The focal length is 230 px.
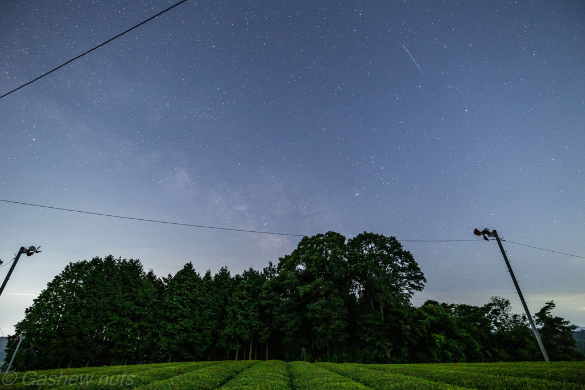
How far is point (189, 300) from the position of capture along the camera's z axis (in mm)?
33531

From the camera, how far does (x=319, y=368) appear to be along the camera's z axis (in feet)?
53.3

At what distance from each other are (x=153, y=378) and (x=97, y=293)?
26.2 meters

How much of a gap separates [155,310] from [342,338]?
26.0m

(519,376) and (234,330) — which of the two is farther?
(234,330)

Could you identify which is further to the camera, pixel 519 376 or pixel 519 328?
pixel 519 328

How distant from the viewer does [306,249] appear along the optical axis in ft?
107

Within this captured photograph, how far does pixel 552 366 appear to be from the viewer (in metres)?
11.3

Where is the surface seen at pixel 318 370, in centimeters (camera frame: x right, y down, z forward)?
(173, 1167, 1501)

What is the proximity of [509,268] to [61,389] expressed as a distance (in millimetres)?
25236

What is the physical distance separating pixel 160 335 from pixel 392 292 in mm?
31636

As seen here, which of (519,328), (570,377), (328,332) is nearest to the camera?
(570,377)

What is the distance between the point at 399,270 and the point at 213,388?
28.2 meters

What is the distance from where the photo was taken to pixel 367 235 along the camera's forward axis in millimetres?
33594

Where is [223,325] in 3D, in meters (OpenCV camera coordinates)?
(-10.11, 19.12, 33.12)

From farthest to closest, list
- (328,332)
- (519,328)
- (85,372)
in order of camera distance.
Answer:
(519,328)
(328,332)
(85,372)

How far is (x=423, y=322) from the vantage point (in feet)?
93.0

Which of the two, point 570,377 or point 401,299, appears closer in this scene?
point 570,377

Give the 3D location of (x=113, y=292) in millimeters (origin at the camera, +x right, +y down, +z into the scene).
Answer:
(-25428, 13789, 32031)

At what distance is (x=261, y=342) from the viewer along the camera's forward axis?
3338 centimetres

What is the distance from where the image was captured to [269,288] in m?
33.2

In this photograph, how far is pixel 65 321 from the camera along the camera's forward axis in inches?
1076

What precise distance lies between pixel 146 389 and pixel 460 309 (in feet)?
179
